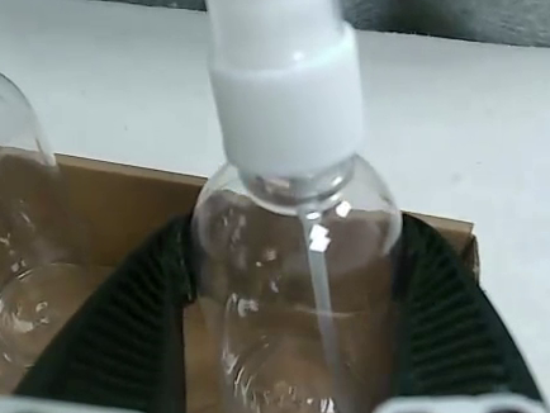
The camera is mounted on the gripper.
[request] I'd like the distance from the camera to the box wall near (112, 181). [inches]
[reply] 6.5 inches
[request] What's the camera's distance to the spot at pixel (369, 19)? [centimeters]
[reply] 29.7 centimeters
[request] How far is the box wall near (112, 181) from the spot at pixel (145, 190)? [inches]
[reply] 0.4 inches
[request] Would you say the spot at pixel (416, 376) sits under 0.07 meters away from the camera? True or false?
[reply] False
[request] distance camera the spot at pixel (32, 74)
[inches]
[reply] 10.7 inches
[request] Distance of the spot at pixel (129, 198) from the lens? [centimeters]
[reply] 16.8 centimeters
